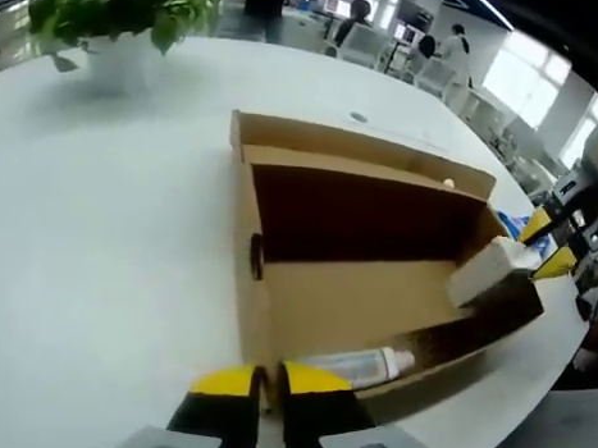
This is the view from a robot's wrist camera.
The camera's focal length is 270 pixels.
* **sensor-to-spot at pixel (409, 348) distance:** 0.215 m.
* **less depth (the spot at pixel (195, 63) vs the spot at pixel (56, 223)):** The spot at pixel (56, 223).
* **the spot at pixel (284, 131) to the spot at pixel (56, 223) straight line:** 0.288 m.
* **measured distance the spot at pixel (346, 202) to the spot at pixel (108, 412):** 0.252 m.
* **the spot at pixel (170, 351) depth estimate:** 0.164 m.
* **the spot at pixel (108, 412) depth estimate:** 0.117 m.
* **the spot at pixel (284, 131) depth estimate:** 0.330 m.
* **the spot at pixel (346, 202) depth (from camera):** 0.229 m.
